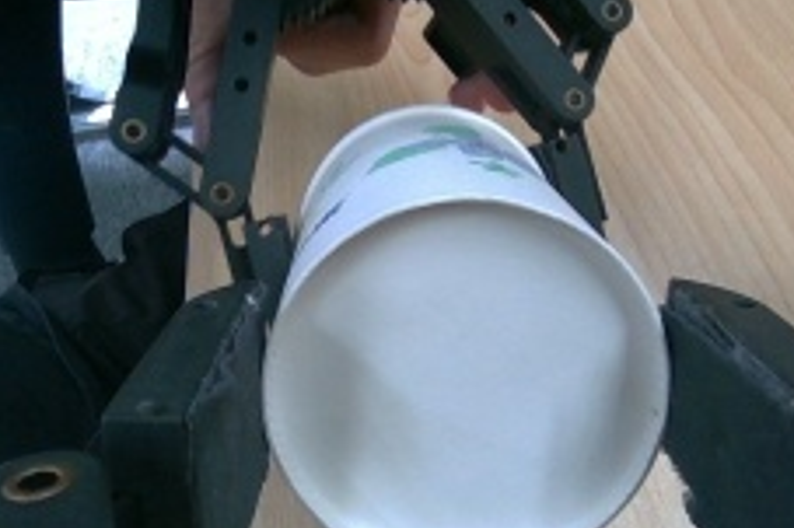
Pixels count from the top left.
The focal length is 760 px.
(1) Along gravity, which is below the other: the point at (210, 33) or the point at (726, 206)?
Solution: point at (726, 206)
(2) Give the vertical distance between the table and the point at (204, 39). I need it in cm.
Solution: 10.5
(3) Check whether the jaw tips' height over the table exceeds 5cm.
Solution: yep
